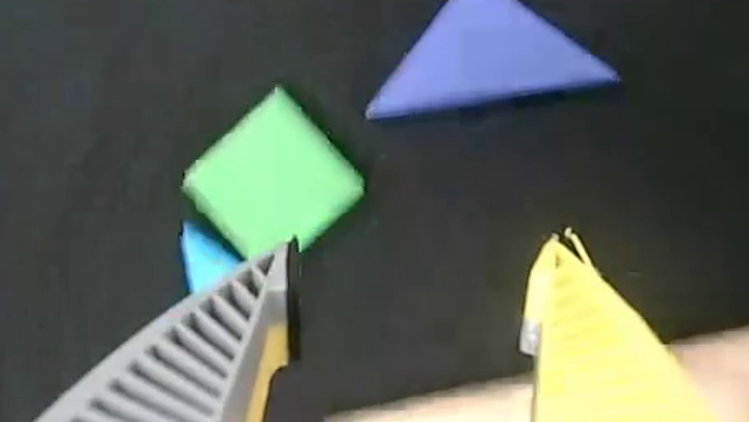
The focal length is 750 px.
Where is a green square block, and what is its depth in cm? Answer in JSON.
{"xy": [274, 178], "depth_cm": 19.8}
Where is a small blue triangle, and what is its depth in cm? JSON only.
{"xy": [209, 253], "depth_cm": 20.1}
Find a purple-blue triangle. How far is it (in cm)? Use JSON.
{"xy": [486, 53], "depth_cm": 20.0}
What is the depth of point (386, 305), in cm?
19.6
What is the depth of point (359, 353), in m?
0.20
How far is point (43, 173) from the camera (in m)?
0.20
